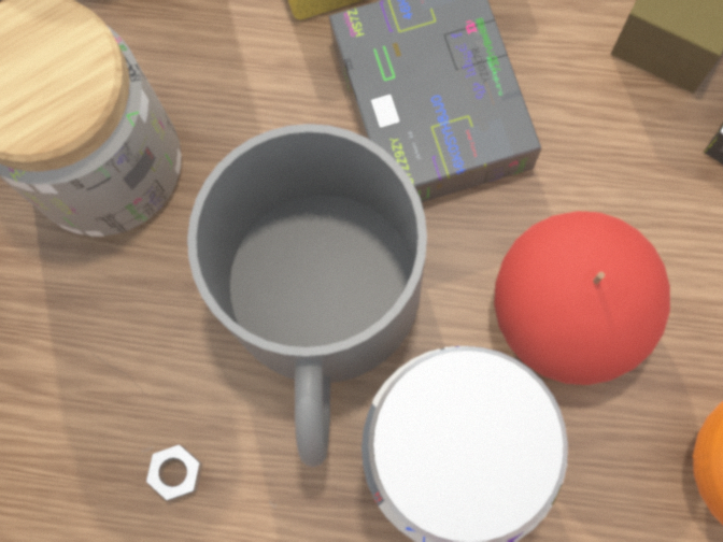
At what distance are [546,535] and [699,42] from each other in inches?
8.39

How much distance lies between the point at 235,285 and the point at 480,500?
164 millimetres

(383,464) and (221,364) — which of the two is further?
(221,364)

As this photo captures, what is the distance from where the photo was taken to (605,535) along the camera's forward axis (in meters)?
0.434

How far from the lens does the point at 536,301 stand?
0.397m

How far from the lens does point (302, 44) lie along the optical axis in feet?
1.592

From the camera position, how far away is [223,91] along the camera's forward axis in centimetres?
48.1

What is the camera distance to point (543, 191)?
1.531ft

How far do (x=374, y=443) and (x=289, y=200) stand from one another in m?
0.151

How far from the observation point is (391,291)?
0.455m

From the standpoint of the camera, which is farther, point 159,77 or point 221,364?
point 159,77

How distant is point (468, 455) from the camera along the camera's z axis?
34.4cm

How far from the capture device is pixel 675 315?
1.485 feet

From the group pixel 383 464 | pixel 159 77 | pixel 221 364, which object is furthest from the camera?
pixel 159 77

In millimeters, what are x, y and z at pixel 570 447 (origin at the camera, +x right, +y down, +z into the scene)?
(88, 74, 442)

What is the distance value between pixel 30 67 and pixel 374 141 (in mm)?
141

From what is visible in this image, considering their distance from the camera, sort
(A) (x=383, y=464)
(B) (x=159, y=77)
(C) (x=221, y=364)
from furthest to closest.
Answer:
(B) (x=159, y=77)
(C) (x=221, y=364)
(A) (x=383, y=464)

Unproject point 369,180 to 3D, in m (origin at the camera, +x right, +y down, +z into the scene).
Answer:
(0.003, -0.036, 0.423)

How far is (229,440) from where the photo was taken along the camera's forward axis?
1.466 feet

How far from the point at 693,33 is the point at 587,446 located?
0.582 feet

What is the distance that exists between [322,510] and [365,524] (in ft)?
0.061

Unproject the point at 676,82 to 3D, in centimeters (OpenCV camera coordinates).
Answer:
(14.1, -8.5, 47.2)
